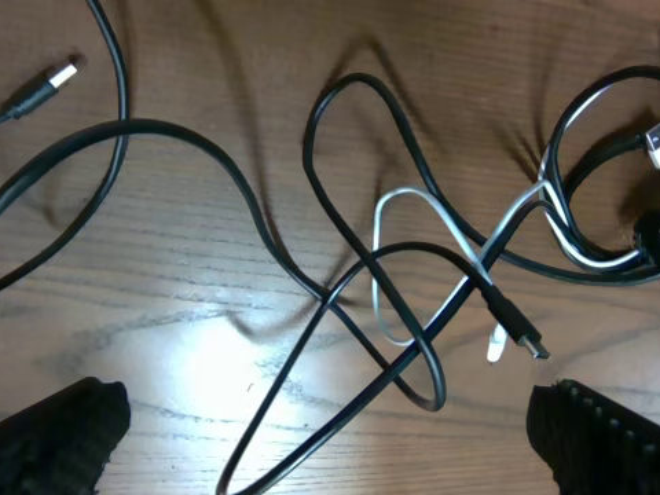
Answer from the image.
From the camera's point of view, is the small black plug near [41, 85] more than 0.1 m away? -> Yes.
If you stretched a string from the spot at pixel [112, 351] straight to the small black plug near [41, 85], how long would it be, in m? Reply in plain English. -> roughly 0.136 m
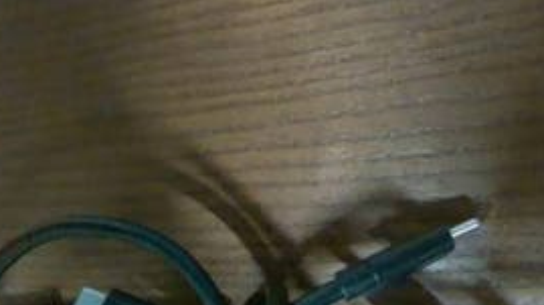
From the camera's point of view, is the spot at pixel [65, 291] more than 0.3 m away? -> No.
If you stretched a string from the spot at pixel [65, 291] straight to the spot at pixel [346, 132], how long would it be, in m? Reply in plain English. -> roughly 0.093 m
